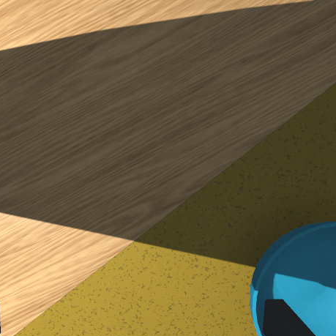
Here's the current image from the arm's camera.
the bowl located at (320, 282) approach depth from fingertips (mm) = 149
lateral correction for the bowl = right
